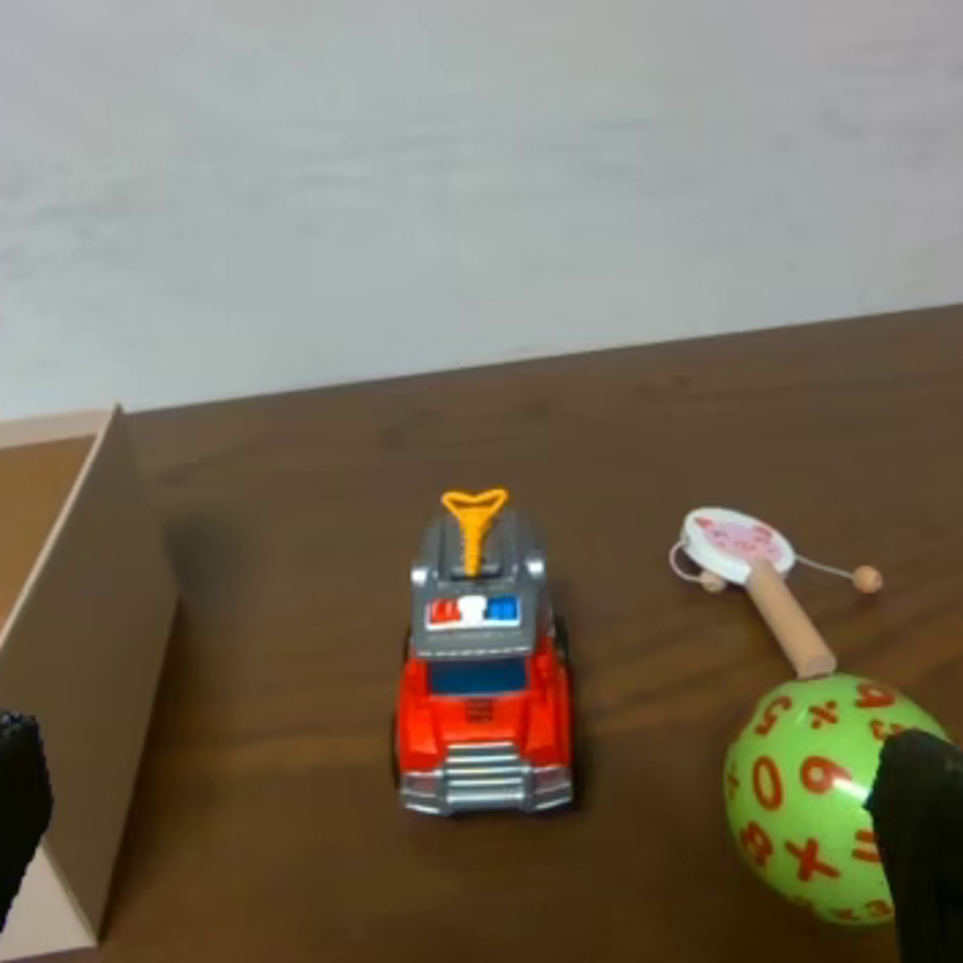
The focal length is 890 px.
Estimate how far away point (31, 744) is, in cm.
9.6
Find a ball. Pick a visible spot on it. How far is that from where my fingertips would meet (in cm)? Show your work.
Where the fingertips would meet: at (450, 794), depth ≈ 9.5 cm
Ball: at (806, 746), depth ≈ 23.6 cm
Ahead = object depth - fingertip depth = 23.6 - 9.5 = 14.1 cm
Right of the fingertips ≈ 9.5 cm
Down from the fingertips ≈ 3.9 cm
Straight-line distance = √(ahead² + right² + down²) = √(14.1² + 9.5² + 3.9²) = 17.4 cm
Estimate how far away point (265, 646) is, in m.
0.389
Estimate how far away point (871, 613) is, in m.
0.366
